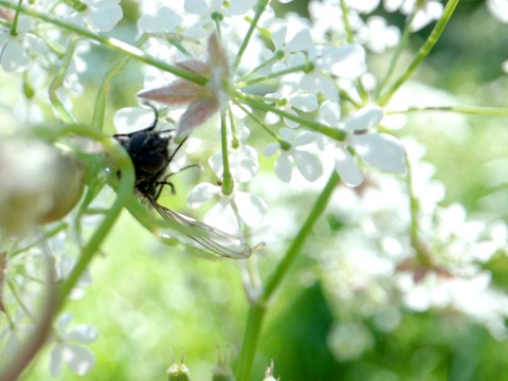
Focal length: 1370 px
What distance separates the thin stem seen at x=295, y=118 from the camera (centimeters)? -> 7.8 cm
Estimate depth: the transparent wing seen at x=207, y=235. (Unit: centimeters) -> 7.8 cm
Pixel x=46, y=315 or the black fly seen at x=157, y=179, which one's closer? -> Pixel x=46, y=315
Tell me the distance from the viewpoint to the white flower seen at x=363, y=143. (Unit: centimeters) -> 8.4 cm
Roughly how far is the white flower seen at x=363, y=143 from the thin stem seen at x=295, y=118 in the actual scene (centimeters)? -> 0.8 cm
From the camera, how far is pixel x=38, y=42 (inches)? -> 3.7 in
